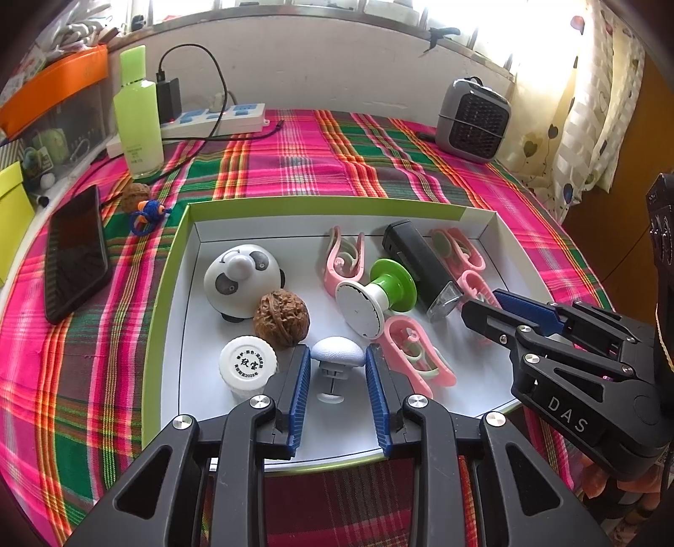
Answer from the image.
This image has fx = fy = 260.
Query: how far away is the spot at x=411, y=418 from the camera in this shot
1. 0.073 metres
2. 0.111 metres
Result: 1
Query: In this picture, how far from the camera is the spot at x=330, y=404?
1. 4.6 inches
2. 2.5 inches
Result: 1
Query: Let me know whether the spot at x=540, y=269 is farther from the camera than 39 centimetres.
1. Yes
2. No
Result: 2
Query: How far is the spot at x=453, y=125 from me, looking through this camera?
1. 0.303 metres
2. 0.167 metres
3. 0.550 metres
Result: 1
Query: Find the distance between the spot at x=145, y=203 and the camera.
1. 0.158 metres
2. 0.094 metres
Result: 1
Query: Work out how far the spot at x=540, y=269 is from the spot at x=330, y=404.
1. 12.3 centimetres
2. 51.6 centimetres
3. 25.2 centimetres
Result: 3
